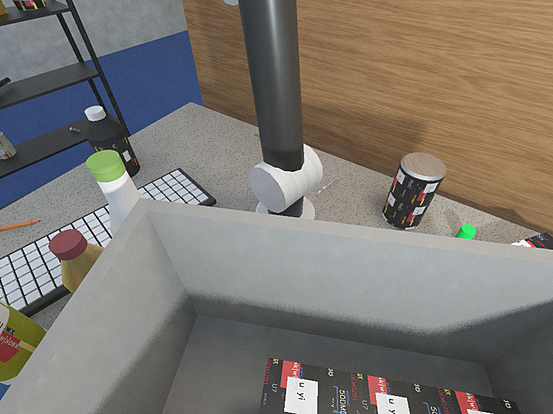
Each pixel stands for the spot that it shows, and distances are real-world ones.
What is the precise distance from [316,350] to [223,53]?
68.6 cm

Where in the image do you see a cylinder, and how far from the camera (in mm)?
(466, 232), 479 mm

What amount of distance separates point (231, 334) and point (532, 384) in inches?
12.92

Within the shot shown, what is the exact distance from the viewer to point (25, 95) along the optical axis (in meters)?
1.02

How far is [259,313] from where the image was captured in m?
0.38

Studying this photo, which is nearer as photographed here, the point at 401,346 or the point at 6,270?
the point at 401,346

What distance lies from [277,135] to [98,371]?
0.959 feet

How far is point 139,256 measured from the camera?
0.834 ft

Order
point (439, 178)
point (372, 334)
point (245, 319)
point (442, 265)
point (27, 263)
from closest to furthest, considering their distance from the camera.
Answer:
point (442, 265)
point (372, 334)
point (245, 319)
point (439, 178)
point (27, 263)

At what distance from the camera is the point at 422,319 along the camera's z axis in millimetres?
312

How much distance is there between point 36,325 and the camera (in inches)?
14.55

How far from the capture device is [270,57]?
311 mm

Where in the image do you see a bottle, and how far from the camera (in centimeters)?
(110,138), 54.4 centimeters

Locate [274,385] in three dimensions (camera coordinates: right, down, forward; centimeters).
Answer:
(-0.2, 16.0, 26.5)

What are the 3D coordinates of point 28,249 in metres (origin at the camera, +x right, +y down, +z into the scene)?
(-0.397, 0.068, 0.476)

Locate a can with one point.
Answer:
(413, 190)

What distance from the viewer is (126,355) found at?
252 mm

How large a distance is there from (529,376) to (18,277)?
2.153 ft

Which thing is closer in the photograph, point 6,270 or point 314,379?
point 314,379

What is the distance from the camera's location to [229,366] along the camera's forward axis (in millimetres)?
369
